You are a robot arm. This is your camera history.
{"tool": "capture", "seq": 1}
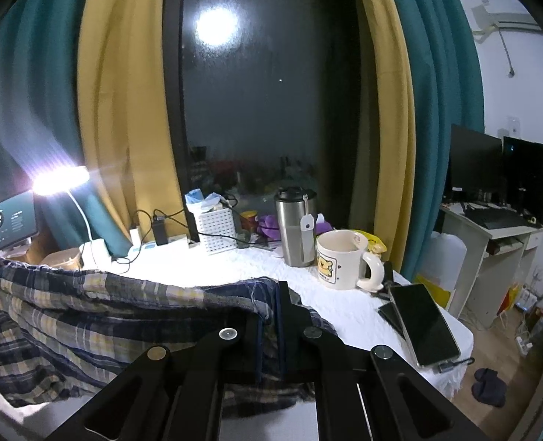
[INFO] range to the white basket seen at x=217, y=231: 23.0 inches.
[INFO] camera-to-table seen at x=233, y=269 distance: 20.3 inches.
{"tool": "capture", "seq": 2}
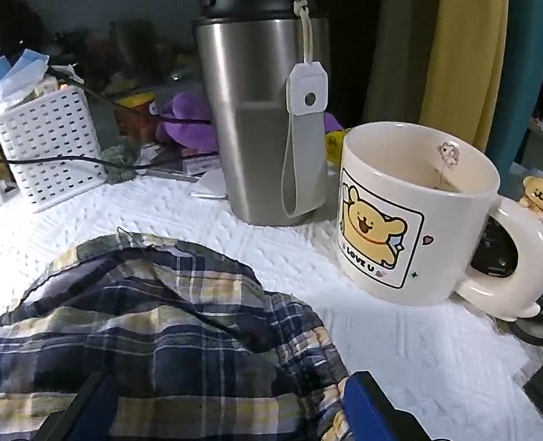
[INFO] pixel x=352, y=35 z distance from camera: 20.4 inches.
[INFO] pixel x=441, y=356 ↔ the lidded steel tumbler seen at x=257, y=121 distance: 7.0 inches.
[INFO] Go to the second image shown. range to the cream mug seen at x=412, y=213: 6.7 inches.
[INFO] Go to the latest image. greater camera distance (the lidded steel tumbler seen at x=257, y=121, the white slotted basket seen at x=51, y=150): The white slotted basket.
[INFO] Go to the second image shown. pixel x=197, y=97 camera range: 13.1 inches.
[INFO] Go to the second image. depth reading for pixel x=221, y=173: 12.9 inches.
